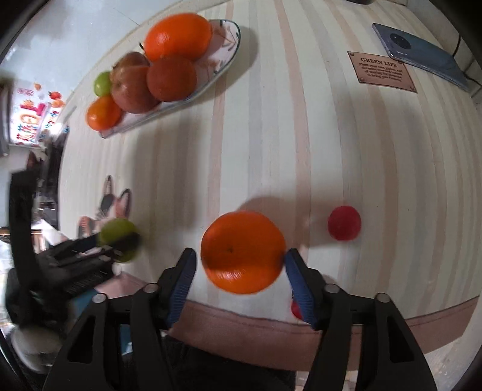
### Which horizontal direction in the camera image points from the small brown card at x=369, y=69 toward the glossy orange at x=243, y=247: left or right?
left

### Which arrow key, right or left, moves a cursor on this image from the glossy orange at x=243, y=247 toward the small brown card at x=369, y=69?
right

